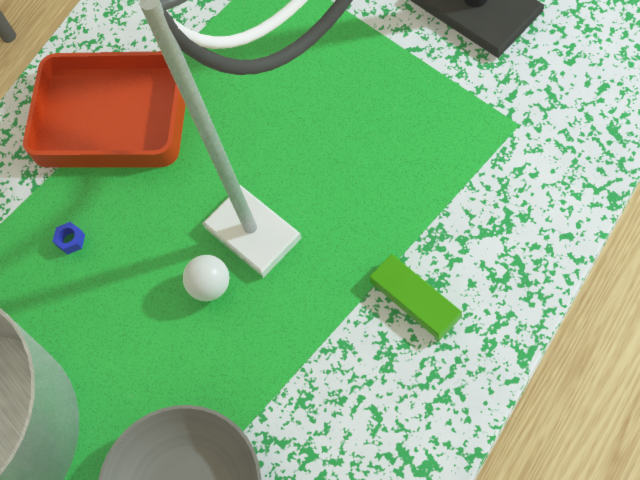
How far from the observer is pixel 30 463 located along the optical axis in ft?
2.758

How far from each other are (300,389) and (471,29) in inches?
15.74

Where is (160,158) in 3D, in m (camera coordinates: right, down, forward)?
(-0.157, -0.080, 1.016)

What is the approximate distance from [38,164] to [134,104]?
4.51 inches

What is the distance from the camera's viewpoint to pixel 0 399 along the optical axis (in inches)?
37.34

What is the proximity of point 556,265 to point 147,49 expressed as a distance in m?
0.483

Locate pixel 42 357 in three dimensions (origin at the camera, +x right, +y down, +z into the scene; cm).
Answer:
(-23.7, 10.0, 88.1)

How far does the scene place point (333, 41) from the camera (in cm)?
106.7

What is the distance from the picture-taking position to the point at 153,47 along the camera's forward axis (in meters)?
1.095

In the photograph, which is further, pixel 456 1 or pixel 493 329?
pixel 456 1

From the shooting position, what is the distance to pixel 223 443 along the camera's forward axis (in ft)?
2.941

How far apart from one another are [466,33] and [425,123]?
10.6 centimetres

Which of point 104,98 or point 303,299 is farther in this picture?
point 104,98

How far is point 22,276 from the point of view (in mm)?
1002

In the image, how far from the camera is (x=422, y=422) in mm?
897

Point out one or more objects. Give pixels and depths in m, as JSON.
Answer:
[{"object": "tray", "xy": [104, 111], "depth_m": 1.064}, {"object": "block", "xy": [415, 297], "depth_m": 0.924}]

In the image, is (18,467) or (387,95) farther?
(387,95)

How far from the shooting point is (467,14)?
104.2 centimetres
